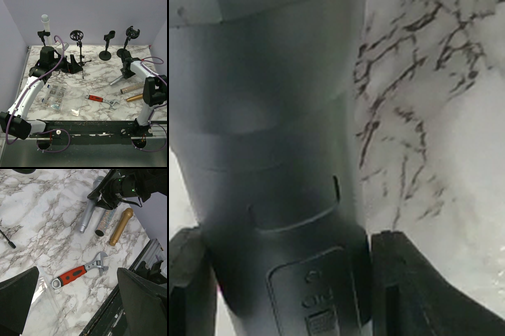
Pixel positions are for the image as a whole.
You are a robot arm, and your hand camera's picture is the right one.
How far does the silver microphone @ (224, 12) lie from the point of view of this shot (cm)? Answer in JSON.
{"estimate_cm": 9.2}
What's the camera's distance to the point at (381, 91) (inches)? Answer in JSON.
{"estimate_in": 7.5}
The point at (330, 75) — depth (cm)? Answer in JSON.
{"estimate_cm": 10.7}
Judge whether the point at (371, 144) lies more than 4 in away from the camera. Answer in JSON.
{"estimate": true}
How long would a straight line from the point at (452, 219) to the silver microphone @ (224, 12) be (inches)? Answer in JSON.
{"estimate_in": 5.0}
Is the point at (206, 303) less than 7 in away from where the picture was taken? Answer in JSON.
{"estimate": true}
